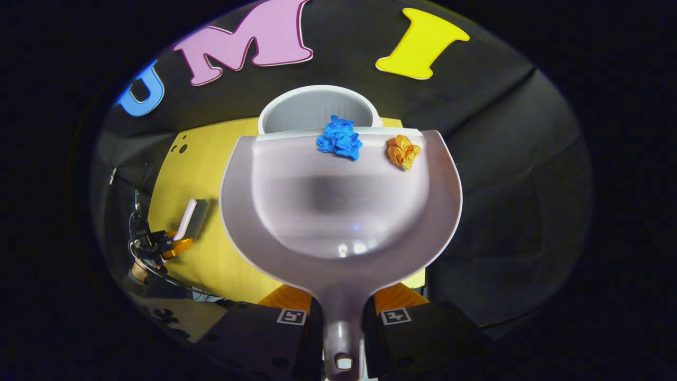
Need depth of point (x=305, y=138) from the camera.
approximately 164 millimeters
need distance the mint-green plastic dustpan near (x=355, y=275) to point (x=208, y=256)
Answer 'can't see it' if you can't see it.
can't see it
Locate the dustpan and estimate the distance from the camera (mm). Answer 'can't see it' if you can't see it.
(x=338, y=211), 153 millimeters
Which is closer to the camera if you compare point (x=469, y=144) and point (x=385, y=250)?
point (x=385, y=250)
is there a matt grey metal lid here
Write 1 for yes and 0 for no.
0
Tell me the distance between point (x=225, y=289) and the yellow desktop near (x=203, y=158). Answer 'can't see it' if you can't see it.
approximately 514 millimeters
